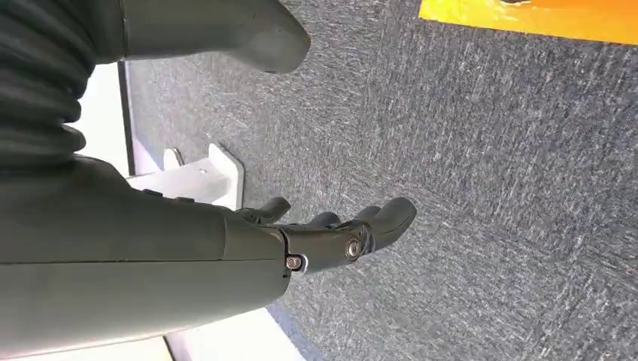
Can you tell if the point at (621, 22) is closer to the camera than the point at (565, 342)?

yes

how far away is the point at (189, 161) from the camera in this shot
(in centimetres) Round it.

183

What is the depth value of the point at (530, 152)? (in centimetres) Round it.

53

Distance of the point at (115, 131) from the lens? (in centimetres) Round it.

282

Is the separation between the point at (466, 163) and the camera under 48 cm?

no

Depth of the point at (127, 131) from the viewer? (in centimetres) Round it.

289

Not the pixel distance, the real one: how far is the point at (621, 22) from the point at (189, 161)? (in centimetres) Round it.

181

Length of the straight line joining the point at (115, 131) and the point at (127, 131)? (in centimetres) Round it.

10

